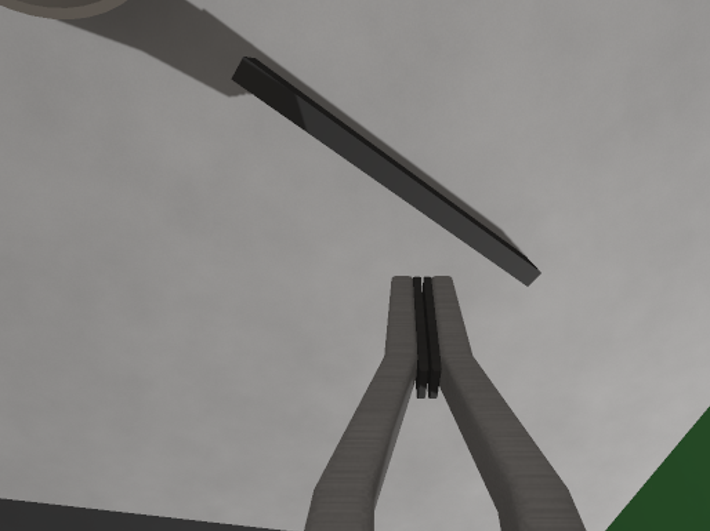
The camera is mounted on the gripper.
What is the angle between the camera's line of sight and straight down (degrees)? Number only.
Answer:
26
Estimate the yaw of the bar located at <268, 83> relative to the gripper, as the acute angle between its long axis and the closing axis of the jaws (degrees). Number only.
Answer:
37
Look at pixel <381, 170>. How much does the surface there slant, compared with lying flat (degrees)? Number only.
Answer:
1
